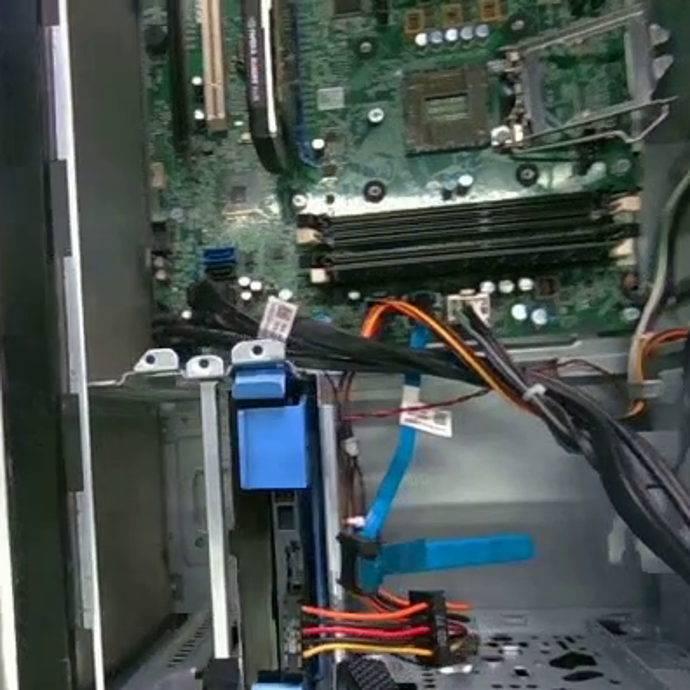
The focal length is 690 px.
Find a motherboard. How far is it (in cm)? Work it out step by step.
Pixel: (352, 152)
Edges: (150, 169), (640, 169)
Span in the image = 640 - 150 = 490 px
Real span: about 24.6 cm
Depth = focal length * real span / span in the image = 690 * 24.6 / 490 = 34.6 cm
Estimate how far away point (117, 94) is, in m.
0.317
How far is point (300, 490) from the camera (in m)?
0.226
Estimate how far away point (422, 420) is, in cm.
30.7
